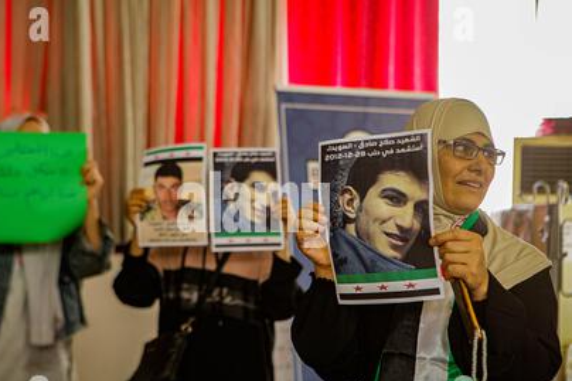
What distance is the black jacket at pixel (496, 315) from the camera at? 2.31 metres
How far is the eyeglasses at pixel (473, 150) from where the picture was taken? 2.33 metres
What's the depth of the point at (249, 152) in this frame? 2.69 metres
dist the black jacket at pixel (496, 315) to the smiling woman at pixel (436, 332)? 0.13 metres
For this image, determine the depth of the smiling woman at pixel (436, 332). 2.34 metres
the camera and the point at (228, 220) more than 1 metre apart? Yep
Please estimate how far the eyeglasses at pixel (473, 150) lies from the point at (232, 46). 0.67 metres
please estimate depth for the point at (180, 115) 2.68 metres
